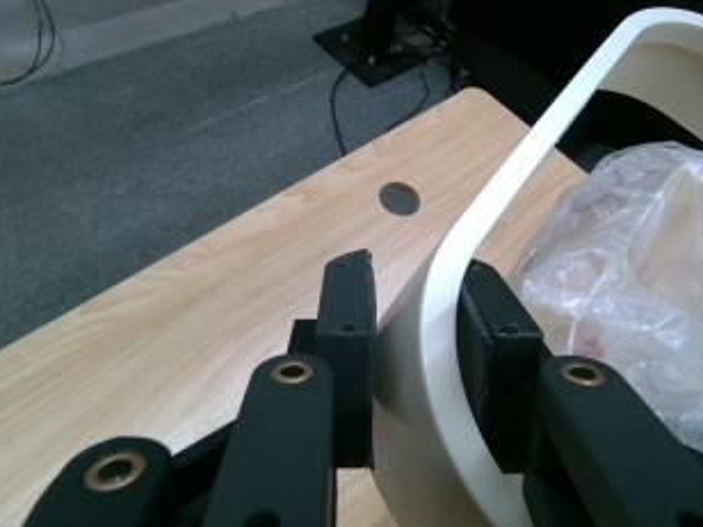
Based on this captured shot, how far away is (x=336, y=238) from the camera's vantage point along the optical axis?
53.7 cm

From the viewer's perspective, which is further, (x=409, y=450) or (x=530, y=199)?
(x=530, y=199)

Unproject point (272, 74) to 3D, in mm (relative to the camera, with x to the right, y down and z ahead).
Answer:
(-260, -628, 1650)

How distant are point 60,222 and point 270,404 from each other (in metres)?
1.37

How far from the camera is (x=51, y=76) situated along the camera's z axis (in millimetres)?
1482

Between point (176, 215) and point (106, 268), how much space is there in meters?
0.22

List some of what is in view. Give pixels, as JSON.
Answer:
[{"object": "bag", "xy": [679, 279]}]

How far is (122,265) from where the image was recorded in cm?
120.2

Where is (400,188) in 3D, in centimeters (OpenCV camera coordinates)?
(5.9, -9.0, 59.1)

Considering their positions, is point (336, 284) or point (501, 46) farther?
point (501, 46)

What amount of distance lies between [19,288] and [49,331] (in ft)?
2.79

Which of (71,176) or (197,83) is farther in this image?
(197,83)

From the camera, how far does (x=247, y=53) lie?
5.527 feet

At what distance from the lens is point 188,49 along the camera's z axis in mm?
1647

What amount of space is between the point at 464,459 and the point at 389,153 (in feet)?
1.86

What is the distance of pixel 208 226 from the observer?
130.0 cm

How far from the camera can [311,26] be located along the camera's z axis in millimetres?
1828

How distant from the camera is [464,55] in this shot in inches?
66.28
